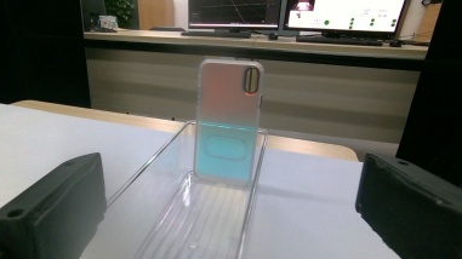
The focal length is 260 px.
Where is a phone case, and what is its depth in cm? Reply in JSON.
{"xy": [229, 78], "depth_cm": 29.7}
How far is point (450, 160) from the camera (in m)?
0.997
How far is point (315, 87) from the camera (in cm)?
142.4
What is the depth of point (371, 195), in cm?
8.6
